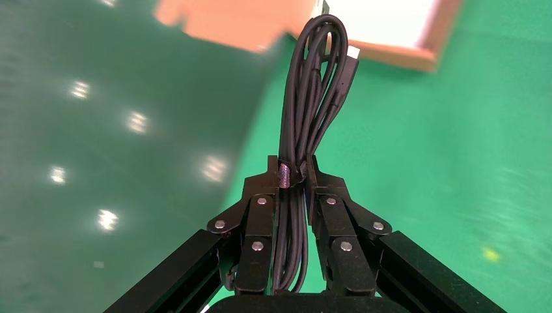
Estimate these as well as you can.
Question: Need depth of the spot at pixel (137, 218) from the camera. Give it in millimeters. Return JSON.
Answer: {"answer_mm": 548}

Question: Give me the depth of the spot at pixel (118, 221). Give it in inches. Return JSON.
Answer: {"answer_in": 22.5}

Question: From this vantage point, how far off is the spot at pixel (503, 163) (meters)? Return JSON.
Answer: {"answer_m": 0.298}

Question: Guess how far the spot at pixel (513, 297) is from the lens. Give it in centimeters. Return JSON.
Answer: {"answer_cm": 29.7}

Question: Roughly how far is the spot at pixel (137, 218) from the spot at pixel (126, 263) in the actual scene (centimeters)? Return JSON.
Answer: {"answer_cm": 10.0}

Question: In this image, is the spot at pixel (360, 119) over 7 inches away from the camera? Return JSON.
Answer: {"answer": true}

